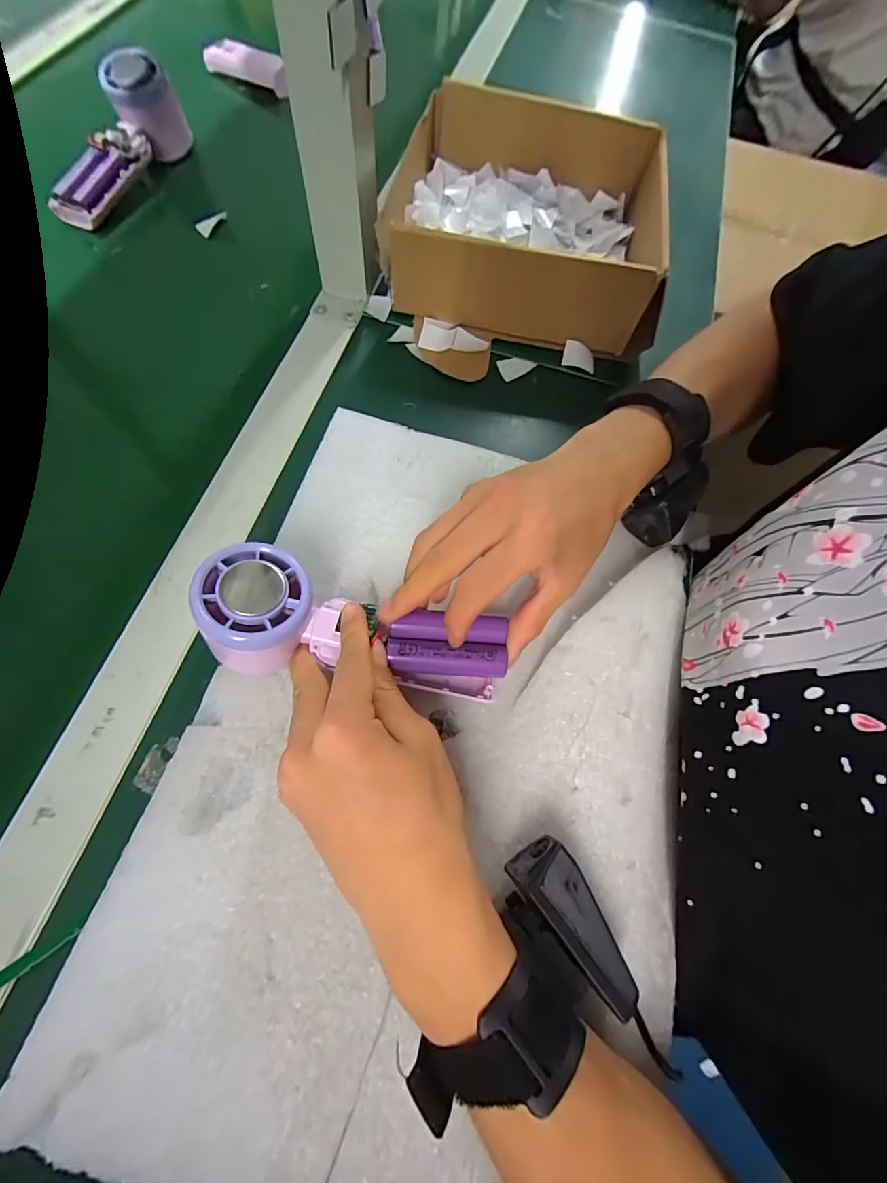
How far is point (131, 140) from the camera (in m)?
0.382
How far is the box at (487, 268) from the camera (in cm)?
39.0
